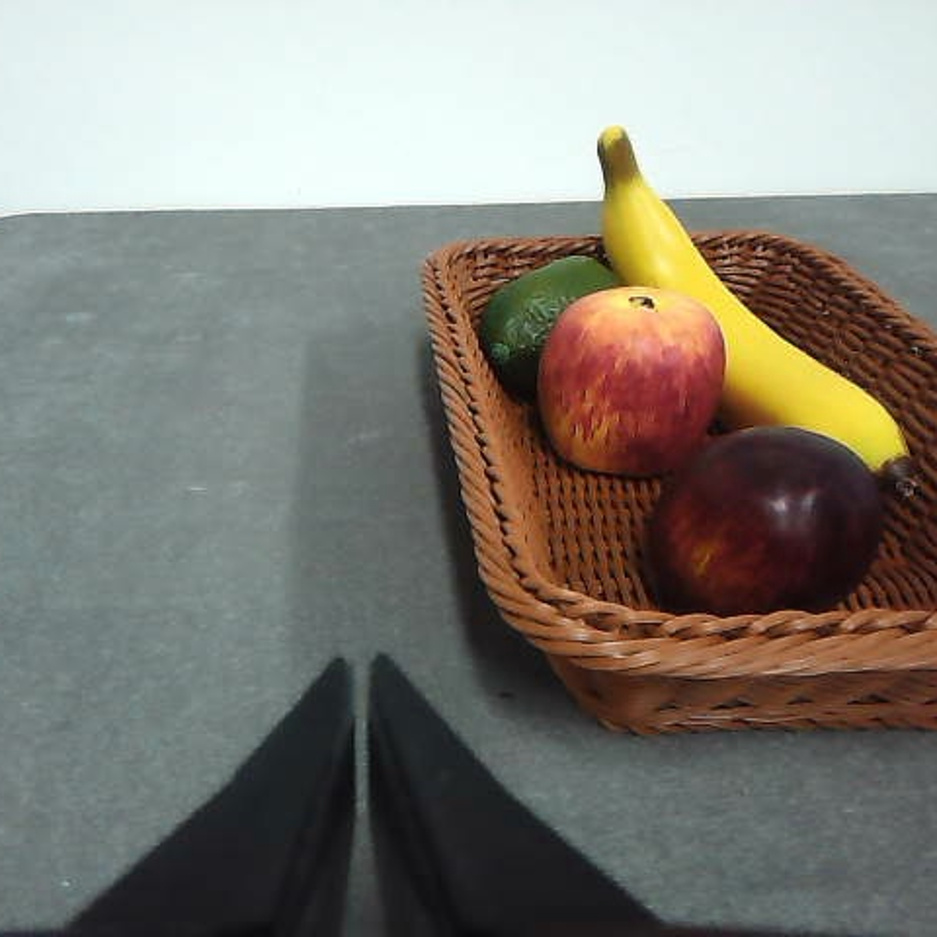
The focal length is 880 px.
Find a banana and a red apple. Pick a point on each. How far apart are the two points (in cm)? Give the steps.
Banana: pixel (779, 385), depth: about 34.2 cm
Red apple: pixel (631, 366), depth: about 31.8 cm
Gap in the image plane: about 6.4 cm
Depth gap = 34.2 - 31.8 = 2.4 cm
Total distance = sqrt(gap in the image plane^2 + depth gap^2) = sqrt(6.4^2 + 2.4^2) = 6.8 cm
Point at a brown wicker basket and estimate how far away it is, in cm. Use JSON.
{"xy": [883, 658], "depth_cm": 20.5}
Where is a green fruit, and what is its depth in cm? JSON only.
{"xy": [524, 311], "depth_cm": 38.5}
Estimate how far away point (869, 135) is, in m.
0.692
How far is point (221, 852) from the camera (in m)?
0.077
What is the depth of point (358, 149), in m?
0.677
